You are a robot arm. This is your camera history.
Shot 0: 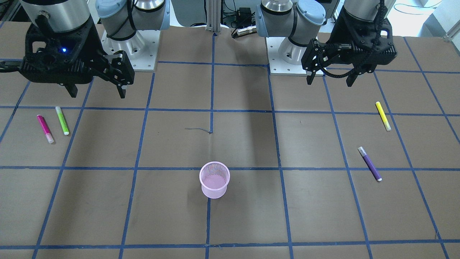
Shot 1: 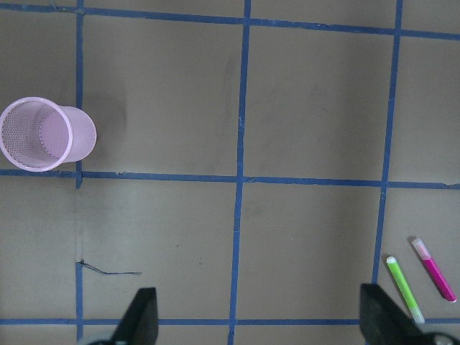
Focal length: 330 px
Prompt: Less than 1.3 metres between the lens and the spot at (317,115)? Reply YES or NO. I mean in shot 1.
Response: YES.

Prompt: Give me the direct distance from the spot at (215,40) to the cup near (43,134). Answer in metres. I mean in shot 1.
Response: 0.291

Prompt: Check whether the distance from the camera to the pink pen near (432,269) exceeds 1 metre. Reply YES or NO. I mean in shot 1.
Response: NO.

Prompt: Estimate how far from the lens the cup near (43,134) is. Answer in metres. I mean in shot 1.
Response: 0.494

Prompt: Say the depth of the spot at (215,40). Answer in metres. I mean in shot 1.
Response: 0.502

